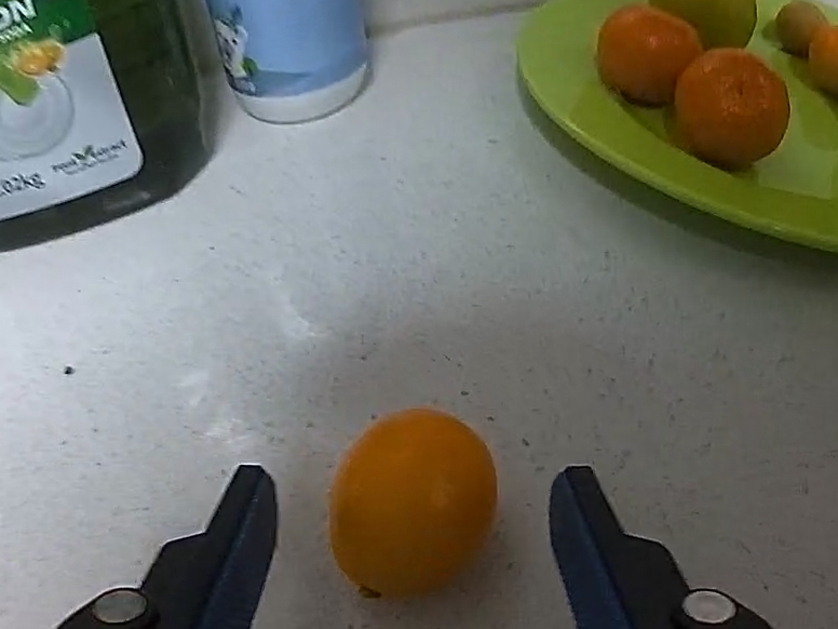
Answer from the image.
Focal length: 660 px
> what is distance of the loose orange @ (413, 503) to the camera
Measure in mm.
About 116 mm
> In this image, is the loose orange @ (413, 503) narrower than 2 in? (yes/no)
Yes
